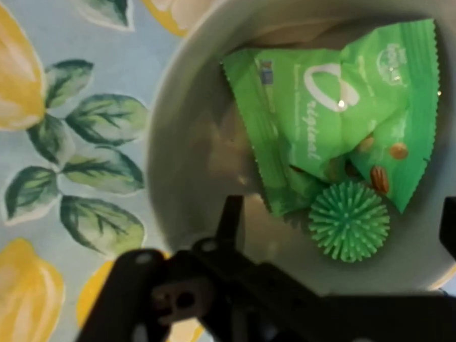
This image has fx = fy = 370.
### Let's figure out how wide the green toy is. In cm, please. A rough figure will do.
4 cm.

### How far is the green toy near (349,221) to the green packet near (335,115)?
(A) 5 cm
(B) 3 cm
(C) 2 cm
A

### In this picture, how far from the camera is the green packet?
(A) 31 cm
(B) 16 cm
(C) 59 cm
B

